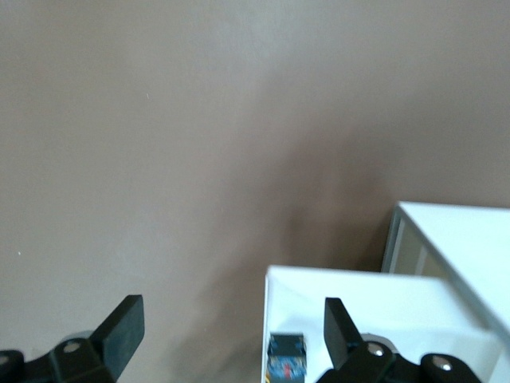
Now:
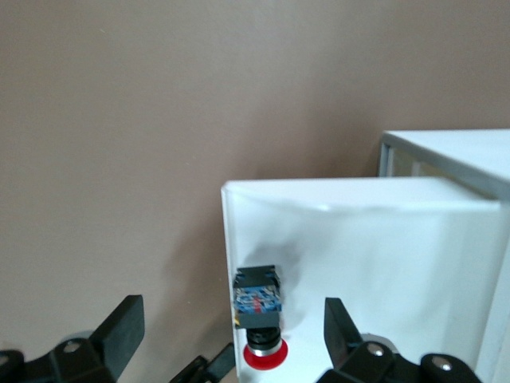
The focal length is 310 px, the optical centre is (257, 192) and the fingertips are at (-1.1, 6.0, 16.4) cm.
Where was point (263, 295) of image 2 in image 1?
[292, 363]
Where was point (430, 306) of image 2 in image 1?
out of view
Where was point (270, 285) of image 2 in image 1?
[299, 356]
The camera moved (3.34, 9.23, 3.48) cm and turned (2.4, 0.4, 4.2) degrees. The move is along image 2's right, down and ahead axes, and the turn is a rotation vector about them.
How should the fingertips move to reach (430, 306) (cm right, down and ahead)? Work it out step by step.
In image 1: out of view, so can't triangulate
Estimated depth ~ 21.3 cm
Right of the camera ~ 12.1 cm
Down from the camera ~ 7.9 cm
From the fingertips = (right, down, depth) - fingertips = (12.1, 7.9, 21.3) - (-1.1, 6.0, 16.4) = (13.2, 1.9, 4.9) cm
Between the fingers? no
